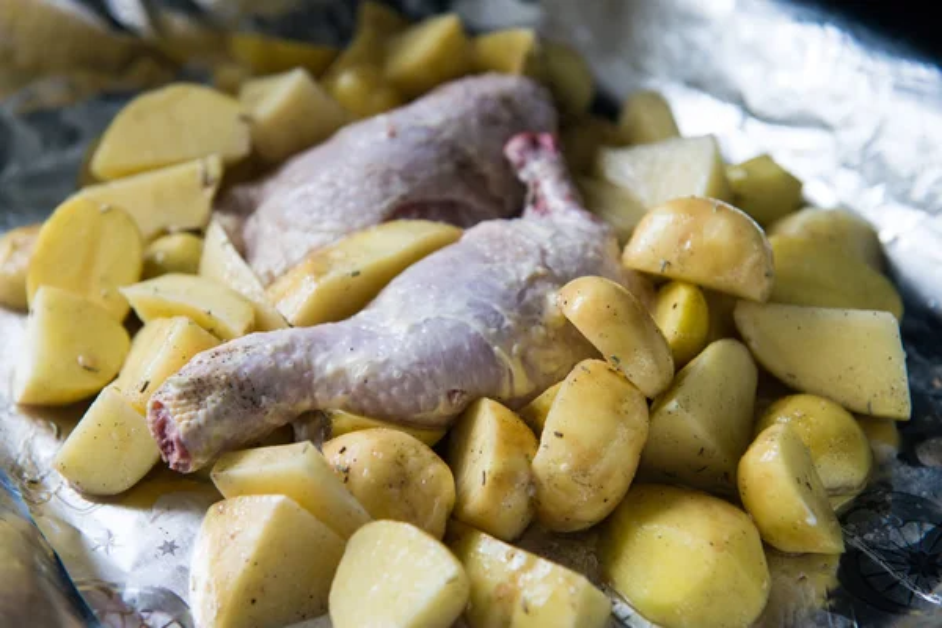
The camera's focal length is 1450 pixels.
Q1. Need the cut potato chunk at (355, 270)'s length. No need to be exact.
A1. 60 mm.

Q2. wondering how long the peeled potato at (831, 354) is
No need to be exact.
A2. 58 mm.

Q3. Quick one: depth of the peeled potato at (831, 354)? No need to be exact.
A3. 449 mm.

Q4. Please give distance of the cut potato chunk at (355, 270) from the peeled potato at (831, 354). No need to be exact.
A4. 150 mm.

